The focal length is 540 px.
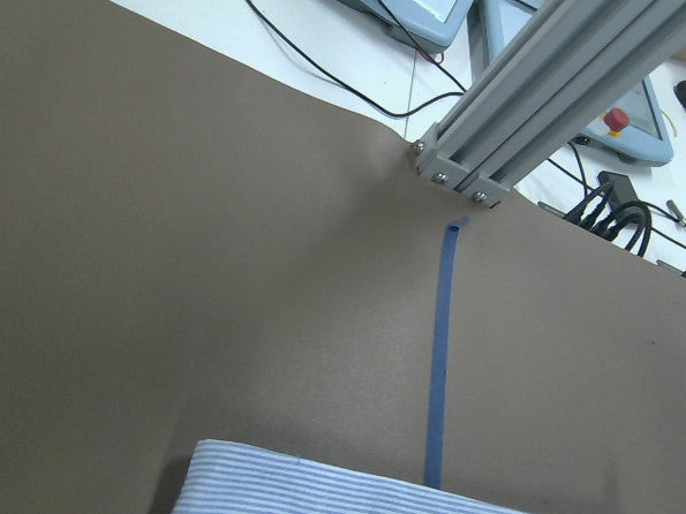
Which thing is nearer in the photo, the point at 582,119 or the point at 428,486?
the point at 428,486

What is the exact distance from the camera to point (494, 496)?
0.282 metres

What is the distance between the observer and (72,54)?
0.295m

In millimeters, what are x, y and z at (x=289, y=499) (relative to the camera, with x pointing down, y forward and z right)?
(100, 220, -22)

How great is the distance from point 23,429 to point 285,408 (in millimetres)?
108

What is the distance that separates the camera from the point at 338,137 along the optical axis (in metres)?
0.354

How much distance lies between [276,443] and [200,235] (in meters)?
0.110

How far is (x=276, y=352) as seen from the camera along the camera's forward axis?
266 mm

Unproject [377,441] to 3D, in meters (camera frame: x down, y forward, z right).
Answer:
(0.092, 0.267, 0.017)

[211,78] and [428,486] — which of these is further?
[211,78]

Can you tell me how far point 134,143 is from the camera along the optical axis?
286 millimetres

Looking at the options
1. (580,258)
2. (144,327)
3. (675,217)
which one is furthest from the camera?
(675,217)

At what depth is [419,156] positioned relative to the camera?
36.6 centimetres

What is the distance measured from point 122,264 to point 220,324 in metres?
0.054

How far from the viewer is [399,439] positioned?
27.3 cm

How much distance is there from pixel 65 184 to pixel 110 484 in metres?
0.140

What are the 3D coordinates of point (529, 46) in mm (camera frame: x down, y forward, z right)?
(-110, 280, 98)

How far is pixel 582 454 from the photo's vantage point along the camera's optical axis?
320 millimetres

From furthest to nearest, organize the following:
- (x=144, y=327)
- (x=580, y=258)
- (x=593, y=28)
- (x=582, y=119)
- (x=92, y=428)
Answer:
(x=580, y=258) > (x=582, y=119) > (x=593, y=28) > (x=144, y=327) > (x=92, y=428)

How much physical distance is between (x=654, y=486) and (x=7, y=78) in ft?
1.437

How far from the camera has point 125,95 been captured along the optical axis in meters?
0.297

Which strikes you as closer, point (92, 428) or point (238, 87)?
point (92, 428)

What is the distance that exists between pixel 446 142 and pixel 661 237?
46.7cm
